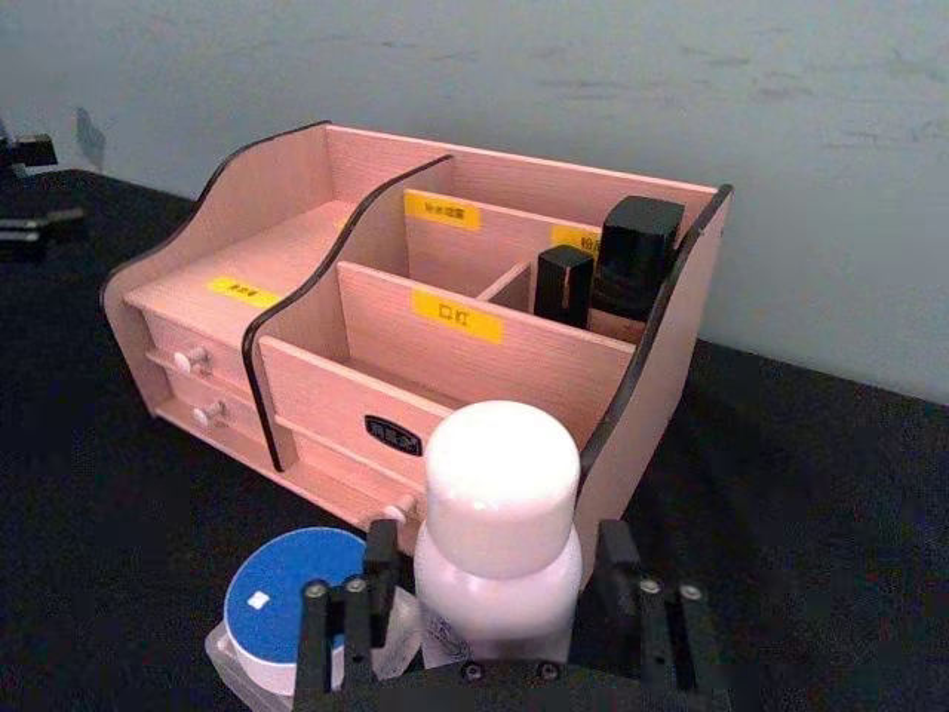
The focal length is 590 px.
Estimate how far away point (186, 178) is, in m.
0.671
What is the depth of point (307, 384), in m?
0.264
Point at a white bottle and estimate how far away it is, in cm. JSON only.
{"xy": [498, 567], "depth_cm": 12.8}
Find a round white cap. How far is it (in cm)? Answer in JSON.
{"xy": [501, 463], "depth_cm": 12.5}
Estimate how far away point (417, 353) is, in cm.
29.9
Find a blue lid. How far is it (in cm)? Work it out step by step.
Position in the image: (261, 604)
Edge pixels: (243, 647), (331, 528)
Span in pixels = √((331 − 243)² + (647 − 528)²) = 148 px
True span ≈ 5.0 cm
Depth = focal length × true span ÷ span in pixels = 590 × 5.0 ÷ 148 = 19.9 cm
